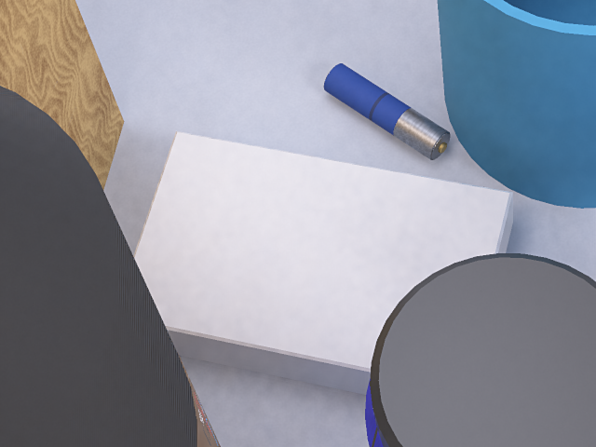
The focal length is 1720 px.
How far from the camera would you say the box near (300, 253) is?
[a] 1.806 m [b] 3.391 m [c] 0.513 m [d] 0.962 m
[c]
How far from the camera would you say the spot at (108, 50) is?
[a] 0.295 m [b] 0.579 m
[b]
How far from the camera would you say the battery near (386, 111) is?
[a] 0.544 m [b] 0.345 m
[a]
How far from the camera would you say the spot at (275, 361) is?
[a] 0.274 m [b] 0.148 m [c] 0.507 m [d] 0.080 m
[c]
